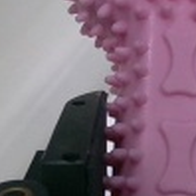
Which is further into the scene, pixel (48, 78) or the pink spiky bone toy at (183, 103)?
pixel (48, 78)

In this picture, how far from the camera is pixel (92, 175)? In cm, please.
~7.4 cm

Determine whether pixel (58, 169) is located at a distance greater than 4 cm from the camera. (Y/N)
Y

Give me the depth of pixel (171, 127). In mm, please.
~83 mm

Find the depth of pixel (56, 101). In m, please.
~0.272 m

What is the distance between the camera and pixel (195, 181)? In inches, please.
~3.1 in

